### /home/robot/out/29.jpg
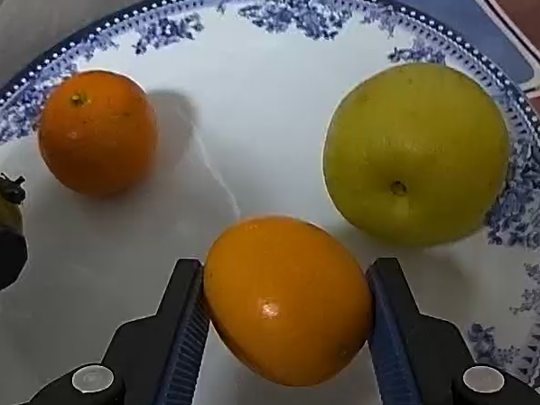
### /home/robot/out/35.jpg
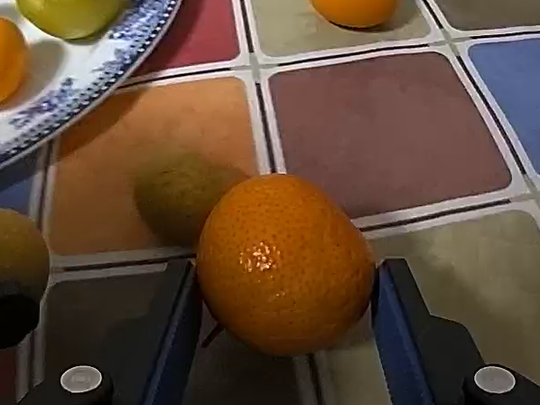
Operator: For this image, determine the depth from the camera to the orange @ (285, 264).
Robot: 103mm
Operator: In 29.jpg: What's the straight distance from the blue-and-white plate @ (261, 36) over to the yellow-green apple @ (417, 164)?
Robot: 107mm
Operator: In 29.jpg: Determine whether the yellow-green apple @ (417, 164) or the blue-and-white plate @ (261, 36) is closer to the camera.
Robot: the yellow-green apple
